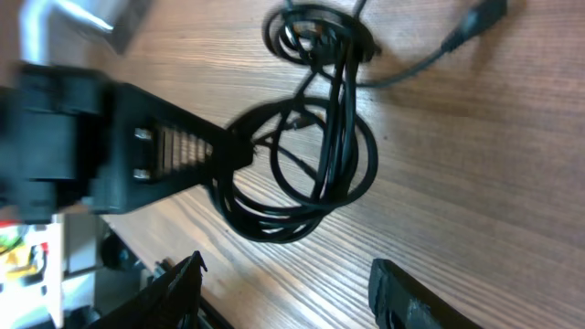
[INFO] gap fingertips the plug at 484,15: 21.9 centimeters
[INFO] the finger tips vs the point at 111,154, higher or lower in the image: lower
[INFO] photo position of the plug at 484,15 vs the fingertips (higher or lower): higher
